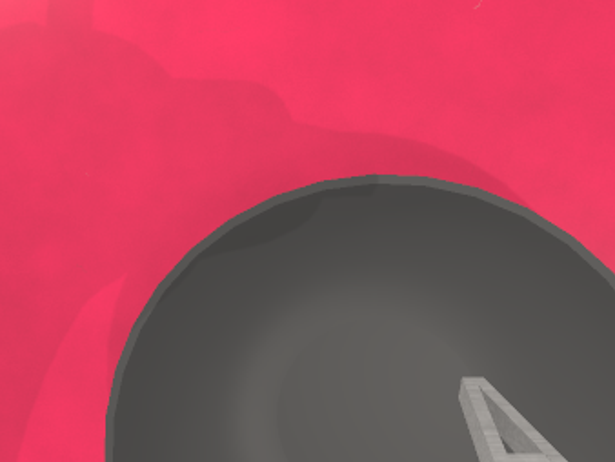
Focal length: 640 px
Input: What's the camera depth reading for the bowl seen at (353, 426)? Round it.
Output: Approximately 25 cm
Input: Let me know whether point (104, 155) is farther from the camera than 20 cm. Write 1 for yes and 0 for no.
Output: 1
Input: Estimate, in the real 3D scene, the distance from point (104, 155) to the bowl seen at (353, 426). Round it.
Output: Approximately 15 cm
